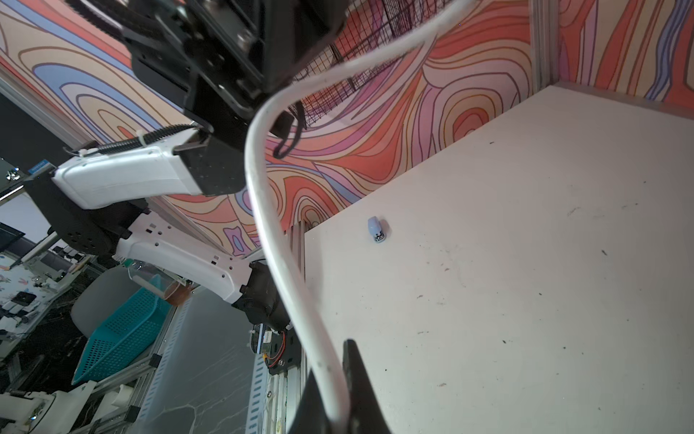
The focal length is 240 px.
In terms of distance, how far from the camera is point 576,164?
0.414 metres

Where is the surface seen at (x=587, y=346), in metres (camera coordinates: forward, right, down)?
(0.274, 0.285, 0.136)

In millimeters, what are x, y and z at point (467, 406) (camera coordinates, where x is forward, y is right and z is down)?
(295, 161, 216)

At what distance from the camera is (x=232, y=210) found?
28.57 inches

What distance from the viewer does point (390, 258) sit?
497 millimetres

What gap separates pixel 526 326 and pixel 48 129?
950mm

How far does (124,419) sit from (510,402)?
0.820 meters

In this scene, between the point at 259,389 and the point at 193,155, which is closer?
the point at 193,155

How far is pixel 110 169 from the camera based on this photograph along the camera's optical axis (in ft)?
0.895

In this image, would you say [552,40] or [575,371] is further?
[552,40]

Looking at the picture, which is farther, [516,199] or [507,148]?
[507,148]

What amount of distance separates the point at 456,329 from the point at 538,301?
0.110m

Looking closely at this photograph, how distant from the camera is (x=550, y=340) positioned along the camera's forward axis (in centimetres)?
29.3

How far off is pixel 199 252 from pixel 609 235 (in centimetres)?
60.3

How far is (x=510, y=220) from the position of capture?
1.360 feet

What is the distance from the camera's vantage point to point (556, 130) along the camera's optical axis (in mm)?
479

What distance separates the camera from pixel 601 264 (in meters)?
0.313

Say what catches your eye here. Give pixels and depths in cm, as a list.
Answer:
- tabletop (525, 262): 36.1 cm
